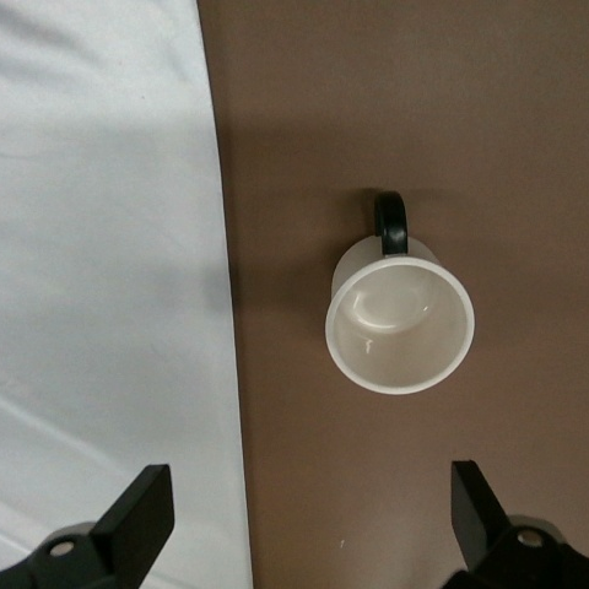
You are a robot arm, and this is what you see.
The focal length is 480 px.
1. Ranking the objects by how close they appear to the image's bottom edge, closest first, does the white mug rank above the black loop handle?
yes
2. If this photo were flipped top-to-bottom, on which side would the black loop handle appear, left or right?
right
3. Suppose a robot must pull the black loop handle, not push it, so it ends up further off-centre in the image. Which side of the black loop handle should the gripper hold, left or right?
right
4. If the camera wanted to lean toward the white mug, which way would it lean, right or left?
right
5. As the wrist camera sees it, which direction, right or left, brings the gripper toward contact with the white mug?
right
